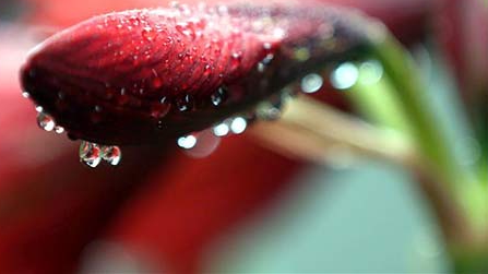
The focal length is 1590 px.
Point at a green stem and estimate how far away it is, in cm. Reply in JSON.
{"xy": [416, 106], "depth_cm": 34.2}
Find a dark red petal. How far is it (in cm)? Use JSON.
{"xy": [181, 64], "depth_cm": 23.3}
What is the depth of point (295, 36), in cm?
27.4
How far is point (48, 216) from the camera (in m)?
0.386
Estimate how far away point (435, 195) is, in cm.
36.7
